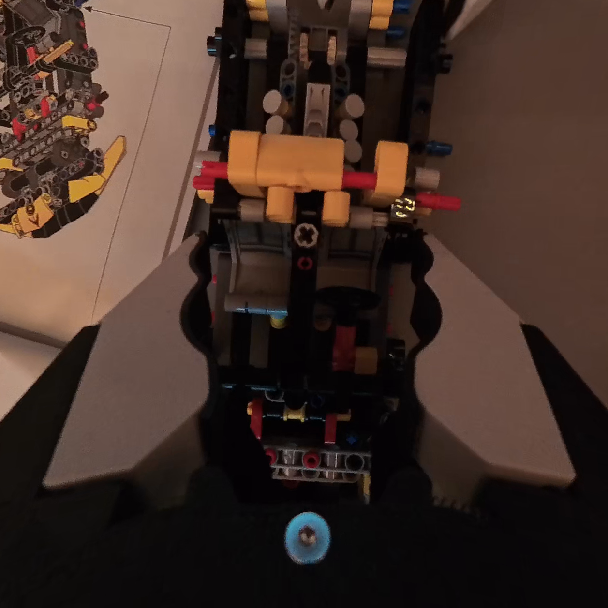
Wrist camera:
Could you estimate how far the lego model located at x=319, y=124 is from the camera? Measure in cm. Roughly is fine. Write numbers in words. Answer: Twelve centimetres.
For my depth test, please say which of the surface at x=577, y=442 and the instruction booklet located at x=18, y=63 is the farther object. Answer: The instruction booklet located at x=18, y=63.
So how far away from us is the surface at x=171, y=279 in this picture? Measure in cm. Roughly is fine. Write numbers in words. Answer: Ten centimetres.
